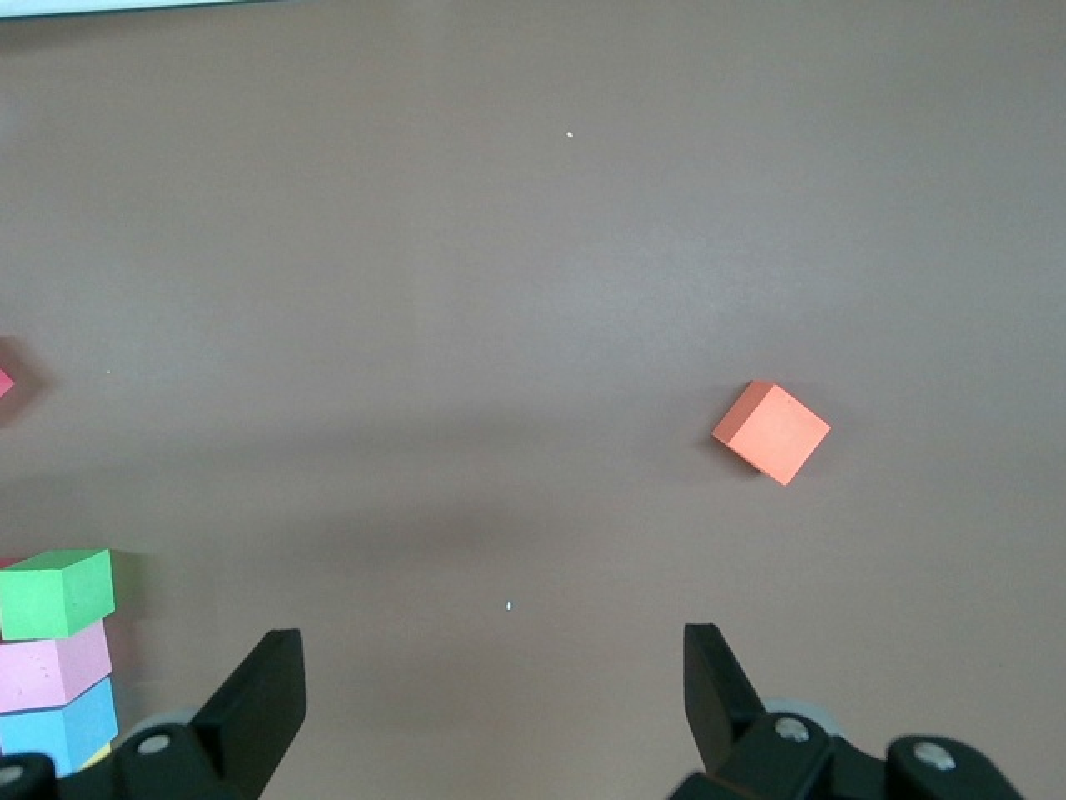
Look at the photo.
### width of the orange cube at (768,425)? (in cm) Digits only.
7.4

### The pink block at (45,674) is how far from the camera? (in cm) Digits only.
55.8

